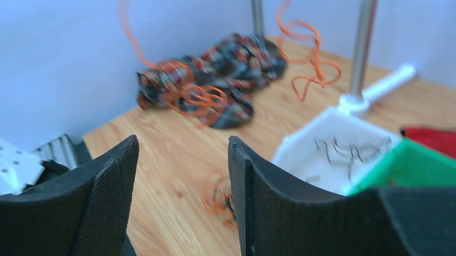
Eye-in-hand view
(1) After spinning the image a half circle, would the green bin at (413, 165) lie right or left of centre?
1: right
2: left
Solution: 2: left
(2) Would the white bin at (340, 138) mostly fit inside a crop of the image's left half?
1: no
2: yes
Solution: 1: no
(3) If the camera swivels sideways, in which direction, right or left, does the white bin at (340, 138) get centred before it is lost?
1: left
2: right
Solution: 2: right
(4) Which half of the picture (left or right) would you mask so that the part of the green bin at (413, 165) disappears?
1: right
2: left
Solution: 1: right
